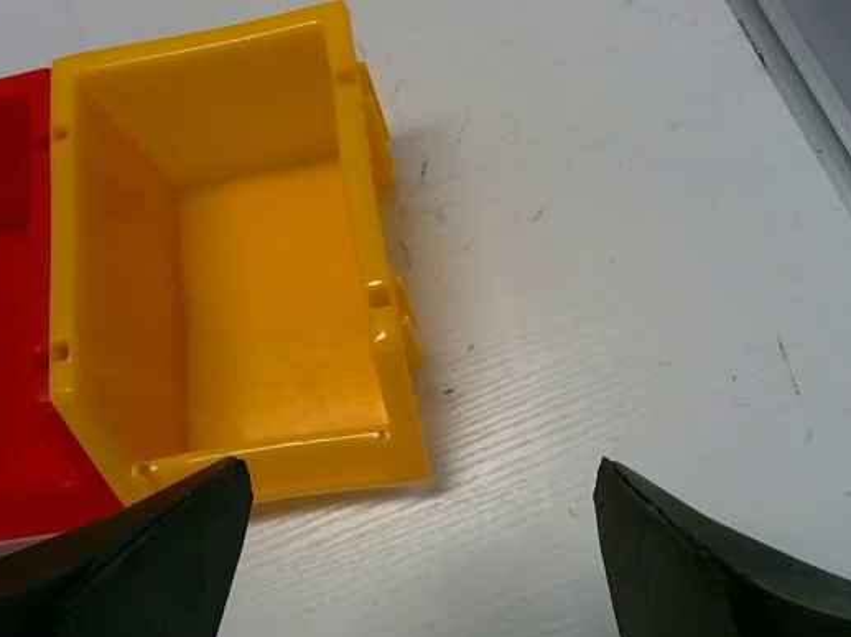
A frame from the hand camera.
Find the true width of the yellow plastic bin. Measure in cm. About 12.0 centimetres.
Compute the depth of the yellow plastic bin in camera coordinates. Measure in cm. About 30.3 centimetres.
